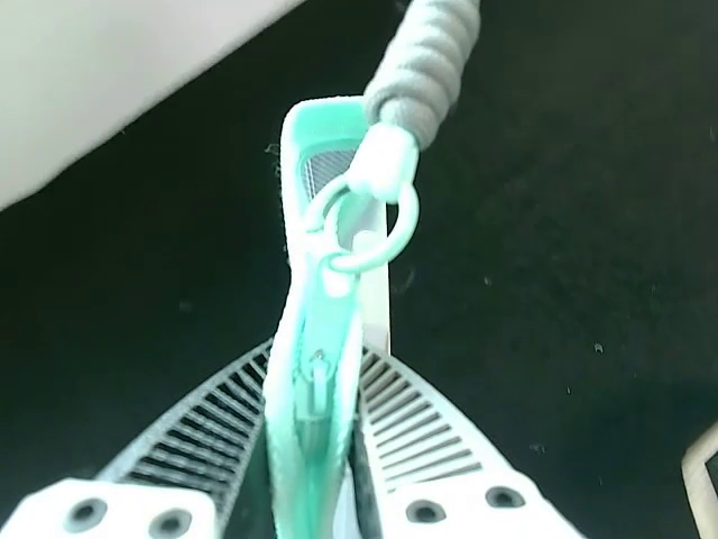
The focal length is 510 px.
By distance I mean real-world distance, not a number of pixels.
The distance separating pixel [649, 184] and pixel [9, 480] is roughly 20.8 in.
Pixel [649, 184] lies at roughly 14.8 in from the camera.
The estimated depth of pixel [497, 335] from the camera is 13.7 in.
